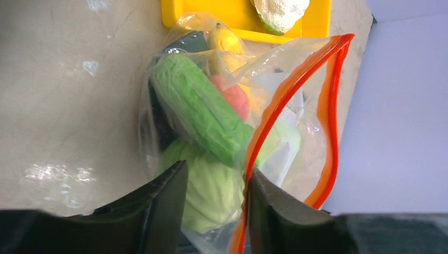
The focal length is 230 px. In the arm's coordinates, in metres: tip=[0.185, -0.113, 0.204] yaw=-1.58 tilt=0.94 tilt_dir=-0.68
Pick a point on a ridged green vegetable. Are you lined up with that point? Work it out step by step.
Ridged green vegetable: at (213, 125)
Where the gripper would land if lowered vertically: (121, 128)
Gap right in the image ≈ 0.024 m
Gap up in the image ≈ 0.020 m
Image right, in the arm's axes = (cos(yaw), sin(yaw)) = (cos(-1.58), sin(-1.58)) = (-0.009, -1.000)
Image up, in the arm's axes = (-sin(yaw), cos(yaw)) = (1.000, -0.009)
Move = gap right · image right + gap up · image up = 0.024 · (-0.009, -1.000) + 0.020 · (1.000, -0.009) = (0.020, -0.024) m
New position = tip + move = (0.185, -0.113) + (0.020, -0.024) = (0.205, -0.137) m
Length of the move = √(0.020² + (-0.024)²) = 0.031 m
Lined up (within 0.02 m)? 0.031 ≥ 0.02, so no
